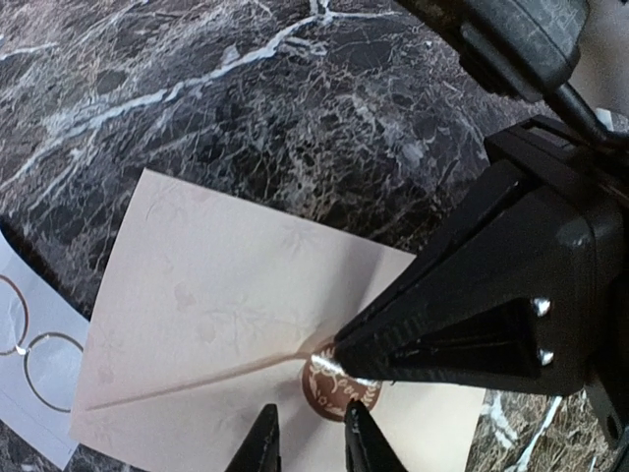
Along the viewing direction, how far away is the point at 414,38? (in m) Around 0.159 m.
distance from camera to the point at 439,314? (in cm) Around 7.8 cm.
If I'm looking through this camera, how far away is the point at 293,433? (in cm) Around 11.0 cm.
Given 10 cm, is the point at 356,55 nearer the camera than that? No.
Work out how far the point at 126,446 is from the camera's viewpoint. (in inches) Around 3.9 in.
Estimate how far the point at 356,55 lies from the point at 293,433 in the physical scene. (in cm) Around 16.9 cm.
